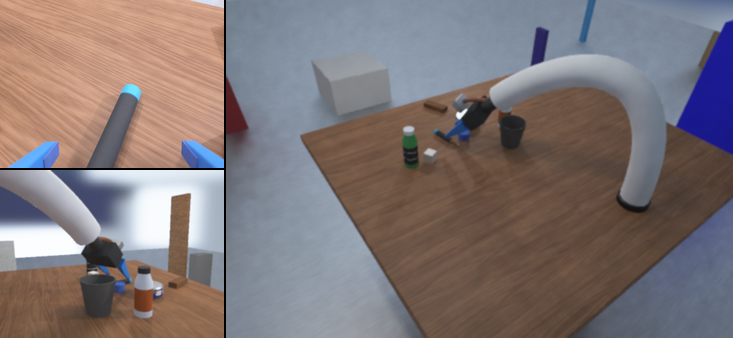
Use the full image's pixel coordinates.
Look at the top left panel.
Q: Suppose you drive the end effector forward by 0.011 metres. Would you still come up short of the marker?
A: Yes.
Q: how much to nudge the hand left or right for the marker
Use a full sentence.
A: The side offset from the fingertips to the marker works out to 0.003 metres left.
